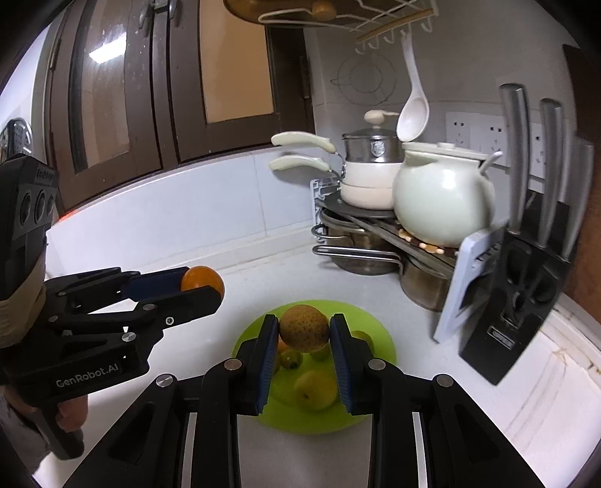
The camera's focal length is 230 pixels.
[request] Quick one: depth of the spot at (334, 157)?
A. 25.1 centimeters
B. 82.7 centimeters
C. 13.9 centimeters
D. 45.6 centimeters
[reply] D
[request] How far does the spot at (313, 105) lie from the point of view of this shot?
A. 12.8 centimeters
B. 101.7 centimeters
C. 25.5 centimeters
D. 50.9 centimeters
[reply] D
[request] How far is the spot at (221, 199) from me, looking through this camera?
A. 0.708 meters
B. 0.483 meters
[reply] B
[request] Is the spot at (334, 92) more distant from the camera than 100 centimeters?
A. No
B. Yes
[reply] A
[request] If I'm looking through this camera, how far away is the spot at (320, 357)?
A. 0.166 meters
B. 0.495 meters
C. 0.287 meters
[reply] C
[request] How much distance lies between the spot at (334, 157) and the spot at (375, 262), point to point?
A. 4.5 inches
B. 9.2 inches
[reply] B
